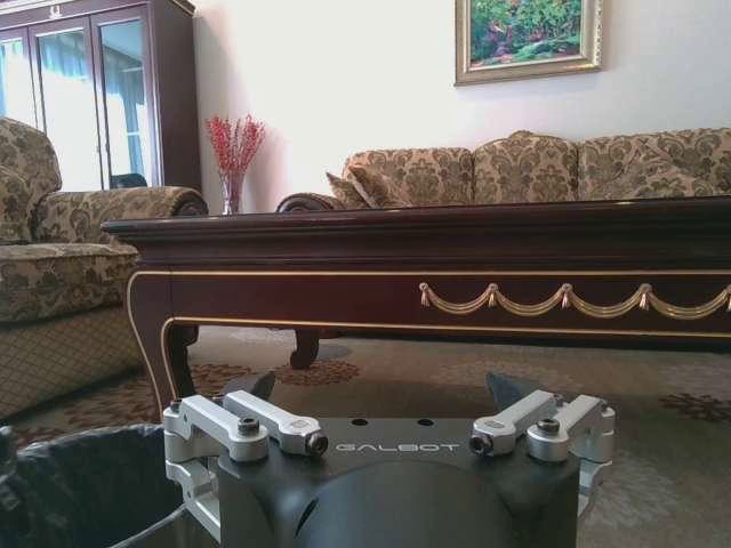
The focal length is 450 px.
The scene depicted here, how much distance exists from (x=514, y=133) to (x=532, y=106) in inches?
8.56

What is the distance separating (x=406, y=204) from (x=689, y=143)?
1.370 m

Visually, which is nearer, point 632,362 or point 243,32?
point 632,362

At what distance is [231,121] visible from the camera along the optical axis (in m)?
3.084

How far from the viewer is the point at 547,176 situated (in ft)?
7.499

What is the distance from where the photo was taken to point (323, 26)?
284.3 centimetres

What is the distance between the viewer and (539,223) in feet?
2.169

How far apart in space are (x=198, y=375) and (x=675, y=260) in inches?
54.64

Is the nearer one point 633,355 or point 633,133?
point 633,355

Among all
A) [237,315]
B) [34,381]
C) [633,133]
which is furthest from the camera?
[633,133]

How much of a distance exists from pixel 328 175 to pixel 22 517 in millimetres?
1895

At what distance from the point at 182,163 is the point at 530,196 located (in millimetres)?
2201

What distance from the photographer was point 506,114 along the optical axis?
2.592 m

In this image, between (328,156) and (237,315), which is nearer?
(237,315)

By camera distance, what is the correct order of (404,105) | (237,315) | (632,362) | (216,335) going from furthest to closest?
(404,105) > (216,335) > (632,362) > (237,315)

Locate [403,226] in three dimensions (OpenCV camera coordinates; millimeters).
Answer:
(70, -80, 716)

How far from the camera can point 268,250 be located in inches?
31.54

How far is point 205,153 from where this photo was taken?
3.169 meters

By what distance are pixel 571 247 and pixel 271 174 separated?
2622 mm

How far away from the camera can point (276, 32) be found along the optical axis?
9.620 ft

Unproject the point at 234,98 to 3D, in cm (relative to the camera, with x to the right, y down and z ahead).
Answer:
(-85.9, -122.6, 306.0)

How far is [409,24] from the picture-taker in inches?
106.06

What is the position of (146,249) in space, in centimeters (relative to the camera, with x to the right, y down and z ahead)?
(-42.0, -5.4, 87.8)
